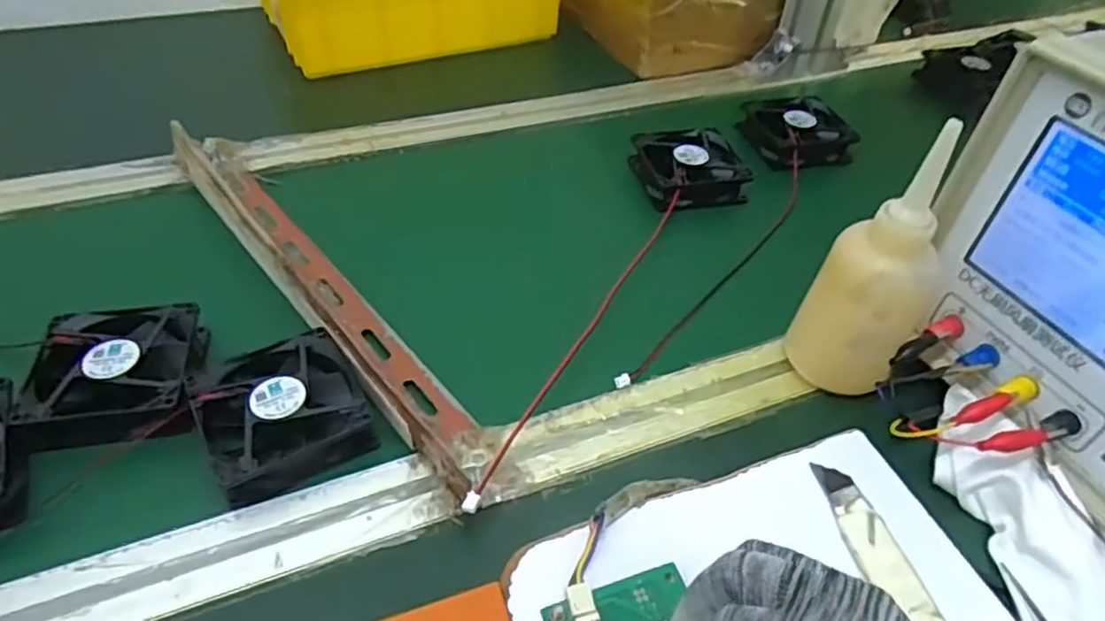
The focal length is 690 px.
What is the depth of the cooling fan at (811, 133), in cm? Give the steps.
Edge pixels: (746, 140), (855, 130)
Physical span ≈ 9.7 cm
Span in pixels = √((855 − 746)² + (140 − 130)²) = 109 px
Depth = focal length × physical span / span in pixels = 690 × 9.7 / 109 = 61.4 cm
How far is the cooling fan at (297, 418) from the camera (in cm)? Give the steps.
Edge pixels: (206, 451), (360, 383)
Physical span ≈ 9.1 cm
Span in pixels = √((360 − 206)² + (451 − 383)²) = 168 px
Depth = focal length × physical span / span in pixels = 690 × 9.1 / 168 = 37.4 cm
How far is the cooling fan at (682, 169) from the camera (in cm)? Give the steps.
Edge pixels: (635, 177), (749, 168)
Physical span ≈ 9.3 cm
Span in pixels = √((749 − 635)² + (177 − 168)²) = 114 px
Depth = focal length × physical span / span in pixels = 690 × 9.3 / 114 = 56.3 cm
